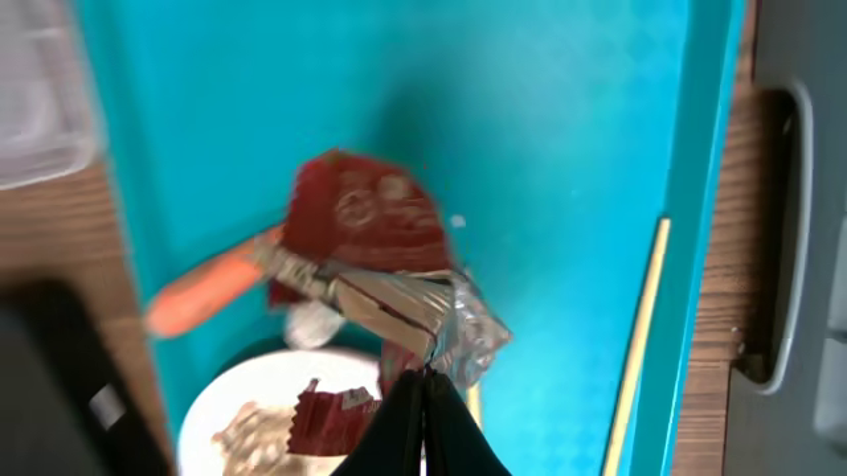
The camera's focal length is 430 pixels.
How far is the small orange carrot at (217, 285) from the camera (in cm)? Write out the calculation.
Actual span ≈ 2.5 cm
Edge pixels: (203, 263), (229, 303)
Apparent span = √((229 − 203)² + (303 − 263)²) = 48 px
Depth = focal length × actual span / apparent span = 430 × 2.5 / 48 = 22.4 cm
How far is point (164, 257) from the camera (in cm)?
24.6
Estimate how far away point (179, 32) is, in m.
0.213
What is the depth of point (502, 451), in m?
0.270
